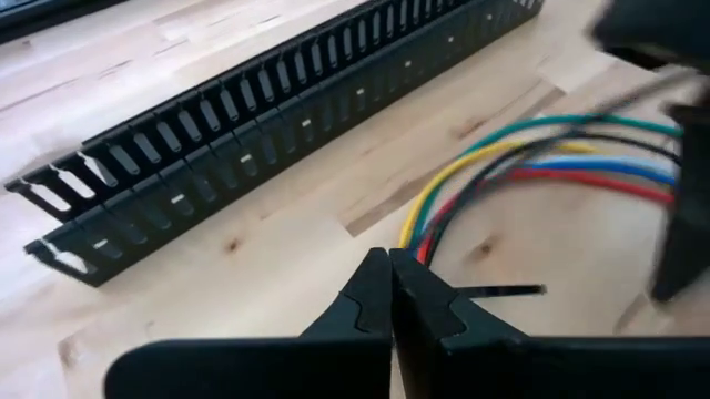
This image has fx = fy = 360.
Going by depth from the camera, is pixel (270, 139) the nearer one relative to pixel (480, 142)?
yes
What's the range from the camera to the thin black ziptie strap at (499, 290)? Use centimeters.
18.8 centimetres
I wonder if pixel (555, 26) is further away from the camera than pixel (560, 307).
yes
